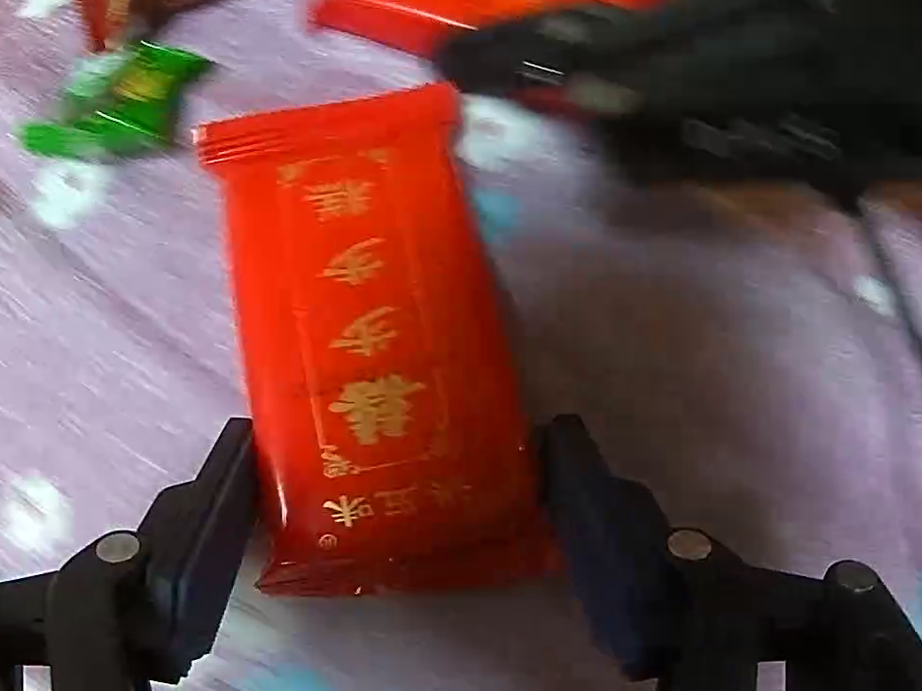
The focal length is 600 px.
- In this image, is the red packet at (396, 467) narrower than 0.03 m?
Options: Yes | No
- No
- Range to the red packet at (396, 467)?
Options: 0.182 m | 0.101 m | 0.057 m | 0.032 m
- 0.101 m
